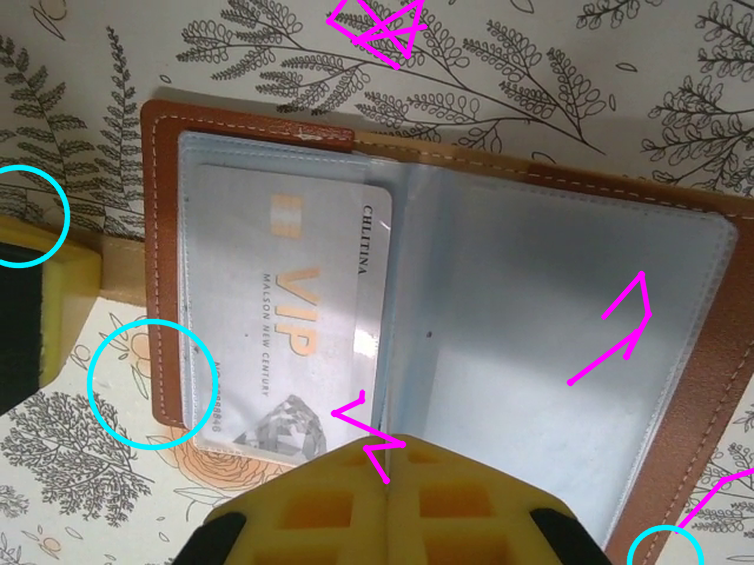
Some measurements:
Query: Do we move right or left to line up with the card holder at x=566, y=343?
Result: right
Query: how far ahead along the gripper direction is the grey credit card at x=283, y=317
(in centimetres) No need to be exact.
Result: 4
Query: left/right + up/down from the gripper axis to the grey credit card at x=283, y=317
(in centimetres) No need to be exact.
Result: left: 3; up: 1
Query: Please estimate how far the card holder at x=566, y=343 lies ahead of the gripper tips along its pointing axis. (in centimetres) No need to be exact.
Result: 4
